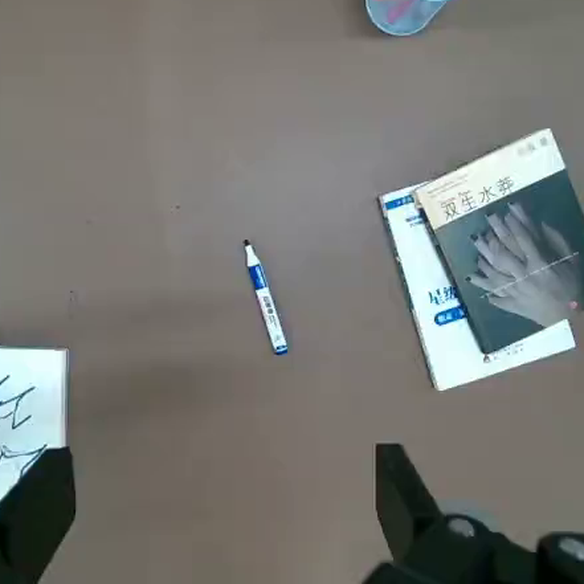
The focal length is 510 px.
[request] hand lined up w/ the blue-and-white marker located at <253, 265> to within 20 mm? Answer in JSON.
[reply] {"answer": true}
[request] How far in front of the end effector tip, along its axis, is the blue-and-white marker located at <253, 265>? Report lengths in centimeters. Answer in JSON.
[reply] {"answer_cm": 42.9}
